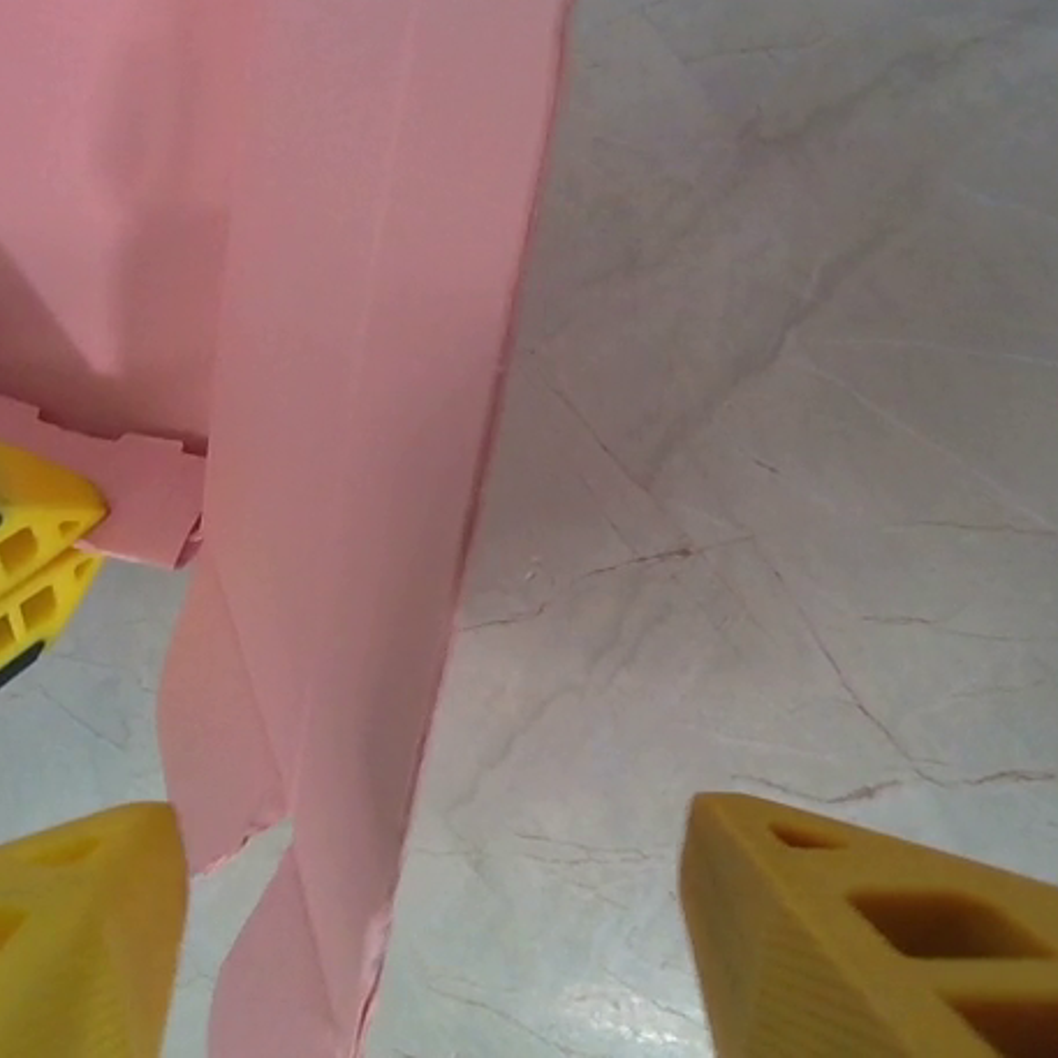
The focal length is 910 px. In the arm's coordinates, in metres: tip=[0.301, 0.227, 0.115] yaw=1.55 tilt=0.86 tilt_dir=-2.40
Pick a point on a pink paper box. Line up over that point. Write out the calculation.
Pink paper box: at (190, 202)
Going straight down, the gripper lands at: (771, 738)
Error right in the image ≈ -0.118 m
Error up in the image ≈ 0.127 m
Image right, in the arm's axes = (cos(yaw), sin(yaw)) = (cos(1.55), sin(1.55)) = (0.021, 1.000)
Image up, in the arm's axes = (-sin(yaw), cos(yaw)) = (-1.000, 0.021)
Move = error right × image right + error up × image up = -0.118 × (0.021, 1.000) + 0.127 × (-1.000, 0.021) = (-0.129, -0.115) m
New position = tip + move = (0.301, 0.227) + (-0.129, -0.115) = (0.172, 0.112) m
Distance to move = √((-0.129)² + (-0.115)²) = 0.173 m
Lined up before moving (within 0.02 m)? 0.173 ≥ 0.02, so no
